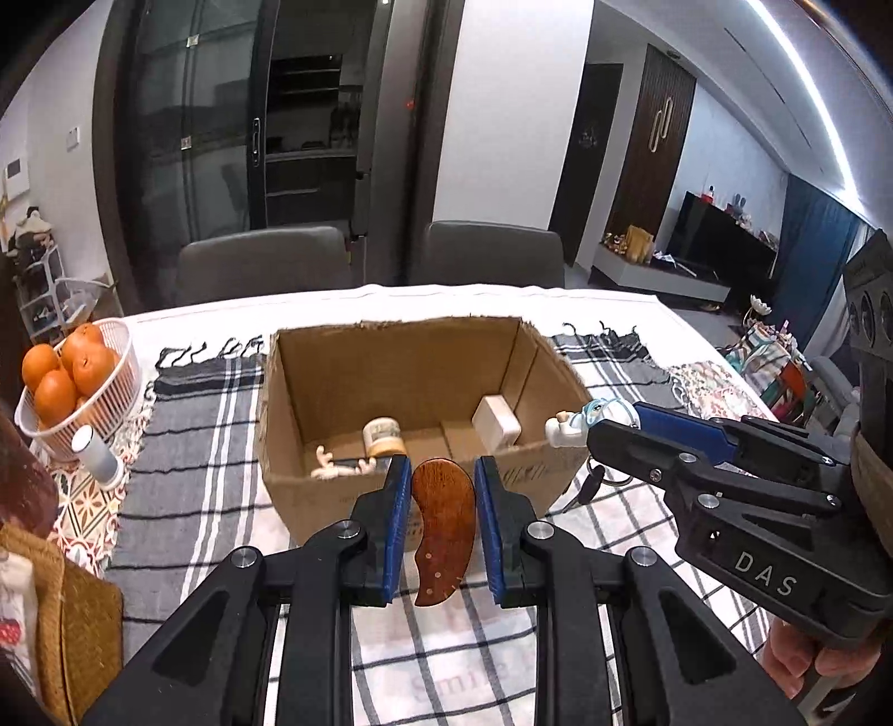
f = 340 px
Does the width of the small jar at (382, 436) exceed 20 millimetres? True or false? true
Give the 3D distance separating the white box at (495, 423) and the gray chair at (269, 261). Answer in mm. 524 millimetres
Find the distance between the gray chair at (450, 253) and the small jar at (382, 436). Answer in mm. 511 millimetres
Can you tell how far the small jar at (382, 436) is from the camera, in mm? 329 millimetres
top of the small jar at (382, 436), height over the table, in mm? 46 millimetres
